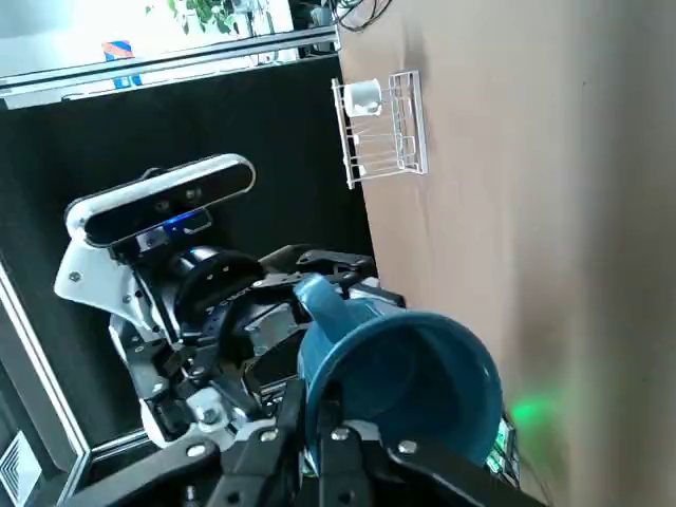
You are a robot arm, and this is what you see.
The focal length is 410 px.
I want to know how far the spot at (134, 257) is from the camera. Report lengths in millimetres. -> About 271 mm.
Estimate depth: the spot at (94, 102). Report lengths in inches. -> About 49.4 in.
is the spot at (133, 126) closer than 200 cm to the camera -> Yep.
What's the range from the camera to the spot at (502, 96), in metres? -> About 0.665 m.
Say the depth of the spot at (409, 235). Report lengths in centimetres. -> About 117.9 cm.
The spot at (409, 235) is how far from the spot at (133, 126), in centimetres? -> About 94.2 cm.
